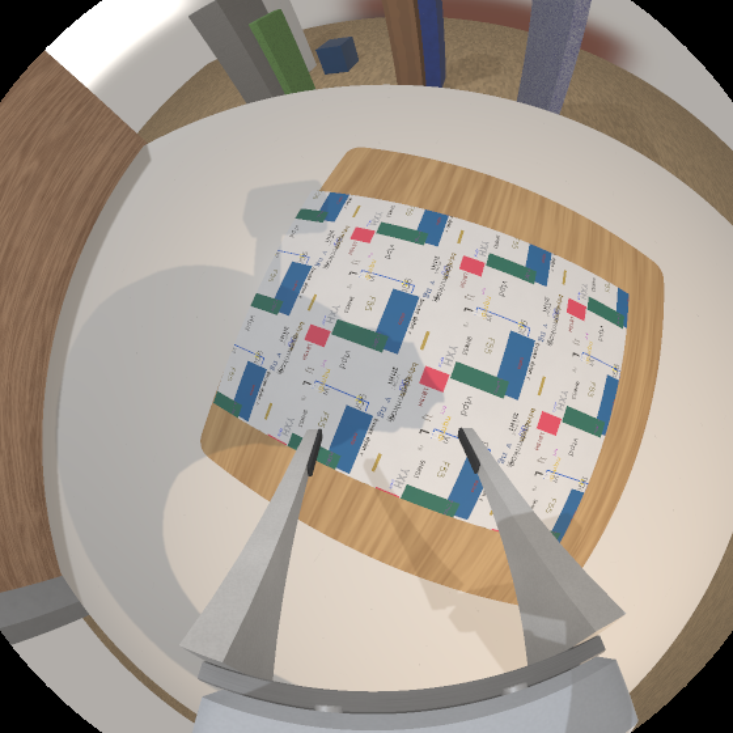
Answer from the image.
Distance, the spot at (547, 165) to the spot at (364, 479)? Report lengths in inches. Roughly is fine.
13 in
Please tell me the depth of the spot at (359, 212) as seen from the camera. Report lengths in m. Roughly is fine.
0.21 m
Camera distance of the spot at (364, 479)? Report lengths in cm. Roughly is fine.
18 cm
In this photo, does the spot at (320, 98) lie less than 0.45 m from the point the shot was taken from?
yes
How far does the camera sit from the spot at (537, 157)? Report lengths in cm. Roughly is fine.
19 cm
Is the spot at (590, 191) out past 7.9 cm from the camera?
yes
